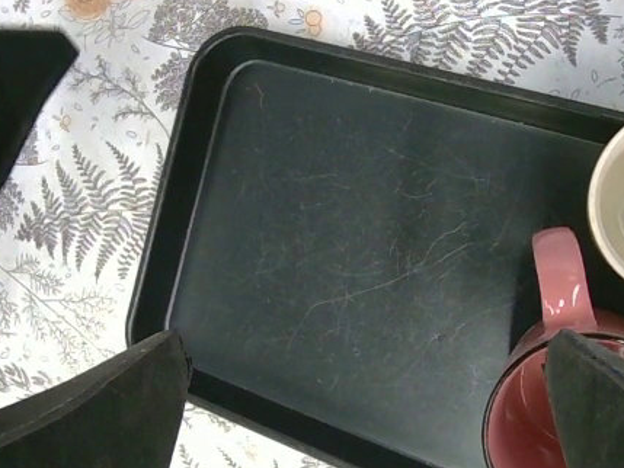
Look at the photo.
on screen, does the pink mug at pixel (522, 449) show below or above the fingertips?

below

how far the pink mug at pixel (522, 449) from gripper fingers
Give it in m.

0.138

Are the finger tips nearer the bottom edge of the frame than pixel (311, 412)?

no

